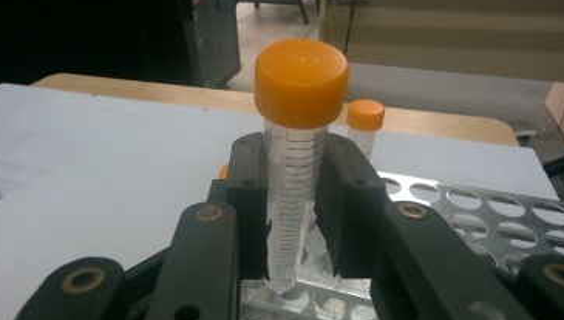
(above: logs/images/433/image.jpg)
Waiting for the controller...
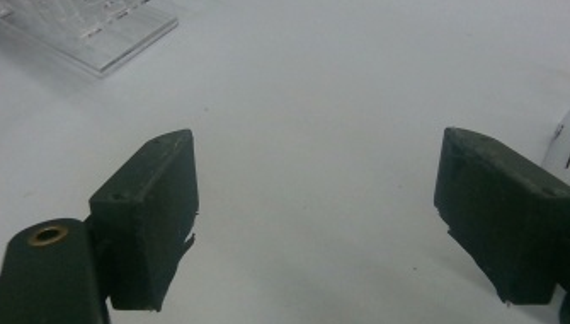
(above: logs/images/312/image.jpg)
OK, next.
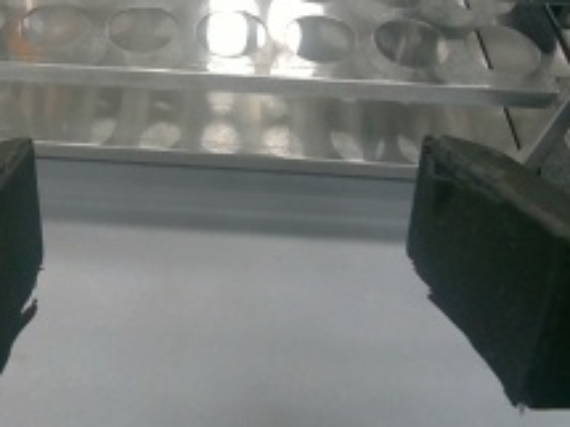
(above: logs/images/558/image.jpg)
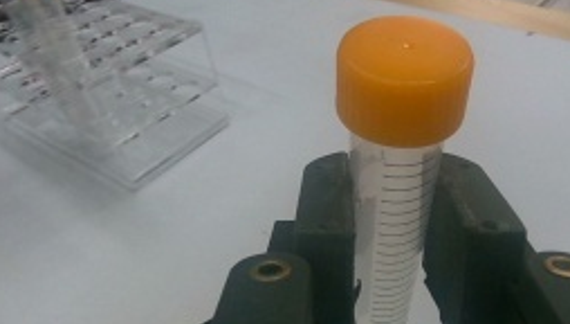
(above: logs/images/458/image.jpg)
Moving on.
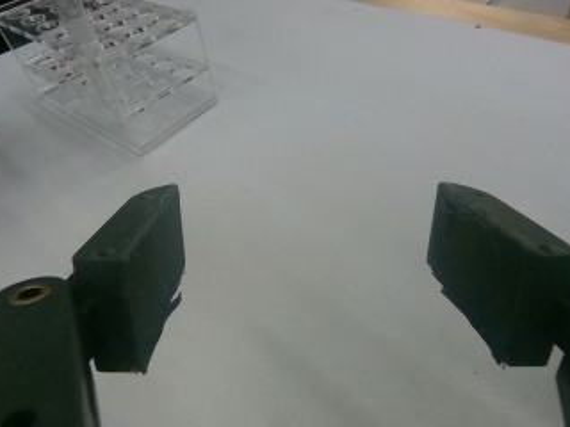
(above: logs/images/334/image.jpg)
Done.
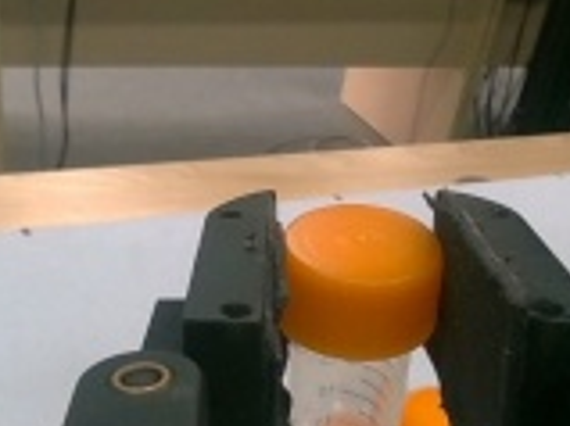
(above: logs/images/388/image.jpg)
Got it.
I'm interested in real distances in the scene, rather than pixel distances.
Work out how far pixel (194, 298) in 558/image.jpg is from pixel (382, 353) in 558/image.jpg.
roughly 0.05m

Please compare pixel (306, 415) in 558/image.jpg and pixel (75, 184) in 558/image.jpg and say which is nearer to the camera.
Pixel (306, 415) in 558/image.jpg, it seems.

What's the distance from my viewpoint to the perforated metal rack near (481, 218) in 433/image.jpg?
0.20m.

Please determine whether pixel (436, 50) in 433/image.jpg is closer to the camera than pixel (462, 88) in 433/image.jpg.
yes

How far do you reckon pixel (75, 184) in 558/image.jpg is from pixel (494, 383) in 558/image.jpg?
Around 0.12m.

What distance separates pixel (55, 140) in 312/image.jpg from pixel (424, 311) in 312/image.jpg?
roughly 0.23m

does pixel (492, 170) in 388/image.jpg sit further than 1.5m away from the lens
no

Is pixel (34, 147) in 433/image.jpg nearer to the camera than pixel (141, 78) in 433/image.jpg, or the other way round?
Pixel (34, 147) in 433/image.jpg is nearer the lens.

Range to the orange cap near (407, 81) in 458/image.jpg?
Roughly 0.06m.

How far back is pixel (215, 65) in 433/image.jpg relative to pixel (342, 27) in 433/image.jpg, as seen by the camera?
About 0.41m further away.

